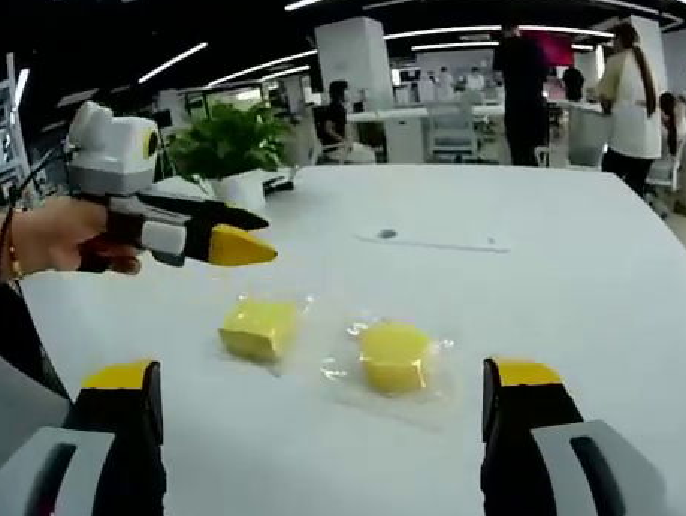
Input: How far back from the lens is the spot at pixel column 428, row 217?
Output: About 68.2 centimeters
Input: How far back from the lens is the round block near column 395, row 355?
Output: About 31.0 centimeters
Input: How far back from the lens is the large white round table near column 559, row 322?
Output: About 33.7 centimeters
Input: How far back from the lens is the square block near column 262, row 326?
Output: About 37.4 centimeters
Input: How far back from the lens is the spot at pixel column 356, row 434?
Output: About 27.1 centimeters
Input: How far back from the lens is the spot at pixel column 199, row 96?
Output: About 483.7 centimeters
